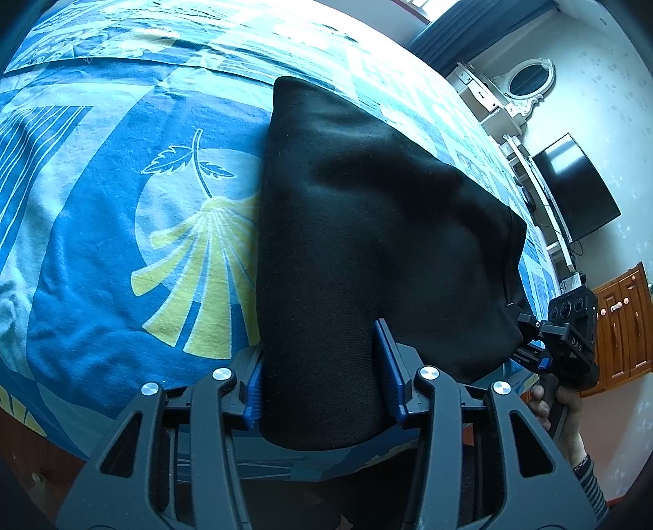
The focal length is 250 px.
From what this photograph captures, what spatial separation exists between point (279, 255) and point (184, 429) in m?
0.10

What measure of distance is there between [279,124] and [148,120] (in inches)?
4.10

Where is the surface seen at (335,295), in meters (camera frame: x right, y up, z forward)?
(0.004, -0.014, 0.104)

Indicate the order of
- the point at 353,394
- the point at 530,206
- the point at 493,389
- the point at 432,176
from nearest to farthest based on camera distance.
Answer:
the point at 493,389 < the point at 353,394 < the point at 432,176 < the point at 530,206

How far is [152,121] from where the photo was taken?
0.13 metres

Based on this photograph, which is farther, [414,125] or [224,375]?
[414,125]

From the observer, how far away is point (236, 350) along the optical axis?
0.11m

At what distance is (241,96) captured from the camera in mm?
182

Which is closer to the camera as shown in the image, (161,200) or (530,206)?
(161,200)

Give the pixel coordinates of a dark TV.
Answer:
(576, 188)

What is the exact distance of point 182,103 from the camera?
14.8 cm

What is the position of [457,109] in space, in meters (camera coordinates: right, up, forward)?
(0.523, 0.608, 0.761)

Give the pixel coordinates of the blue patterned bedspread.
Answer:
[102,253]

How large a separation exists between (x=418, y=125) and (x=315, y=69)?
0.680 ft

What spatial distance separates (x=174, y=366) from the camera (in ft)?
0.30

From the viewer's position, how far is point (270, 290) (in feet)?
0.33

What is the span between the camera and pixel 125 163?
0.11m

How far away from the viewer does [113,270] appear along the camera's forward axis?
0.09 meters

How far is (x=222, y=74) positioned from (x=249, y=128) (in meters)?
0.09
